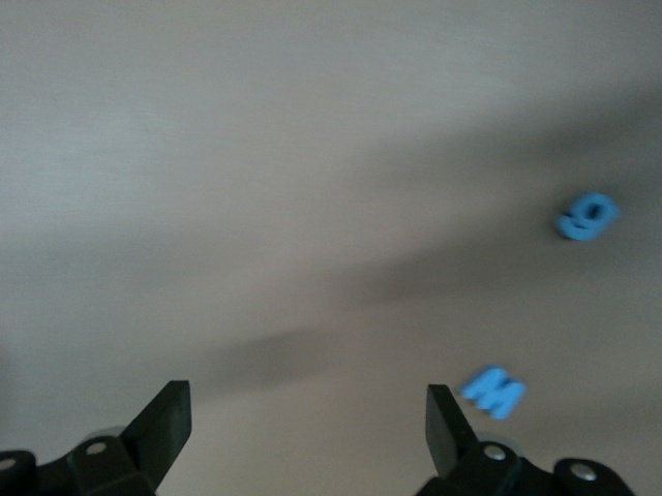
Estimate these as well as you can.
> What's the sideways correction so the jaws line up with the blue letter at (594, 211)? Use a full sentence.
In the left-right direction, the blue letter at (594, 211) is displaced from the claw by 178 millimeters to the right.
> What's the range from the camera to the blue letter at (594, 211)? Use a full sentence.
From where the picture was taken, the blue letter at (594, 211) is about 257 millimeters away.
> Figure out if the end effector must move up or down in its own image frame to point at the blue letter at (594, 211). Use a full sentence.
In the camera picture, the jaws need to travel toward the blue letter at (594, 211) by going up.
